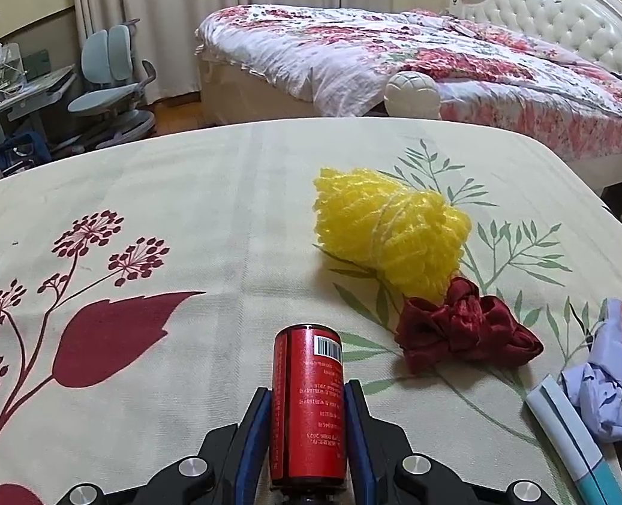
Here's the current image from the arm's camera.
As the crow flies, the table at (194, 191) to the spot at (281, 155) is 8.0cm.
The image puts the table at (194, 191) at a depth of 26.2cm.
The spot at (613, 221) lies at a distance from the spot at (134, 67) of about 261.5cm.
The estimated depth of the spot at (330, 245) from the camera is 18.0cm.
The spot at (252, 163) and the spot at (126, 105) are 226.3cm apart.
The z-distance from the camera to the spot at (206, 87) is 195.5cm.
